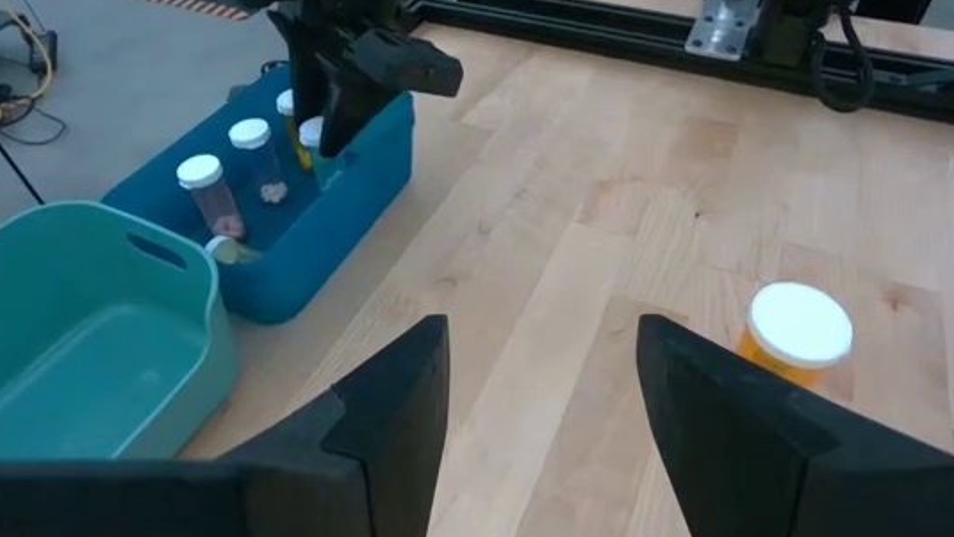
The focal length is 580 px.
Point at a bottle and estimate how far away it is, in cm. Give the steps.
Pixel: (200, 172)
Edge pixels: (192, 157), (233, 238)
Apparent size = sqrt((233 - 192)**2 + (238 - 157)**2) = 91 px
Real size ~ 6.1 cm
Depth = focal length * real size / apparent size = 580 * 6.1 / 91 = 38.9 cm
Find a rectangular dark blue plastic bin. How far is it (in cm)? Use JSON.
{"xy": [304, 231], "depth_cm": 33.3}
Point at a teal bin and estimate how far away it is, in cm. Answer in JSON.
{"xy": [79, 364], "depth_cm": 33.6}
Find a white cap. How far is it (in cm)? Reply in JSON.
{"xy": [799, 323], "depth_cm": 26.7}
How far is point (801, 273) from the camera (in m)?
0.372
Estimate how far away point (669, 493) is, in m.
0.280
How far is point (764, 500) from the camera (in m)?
0.066
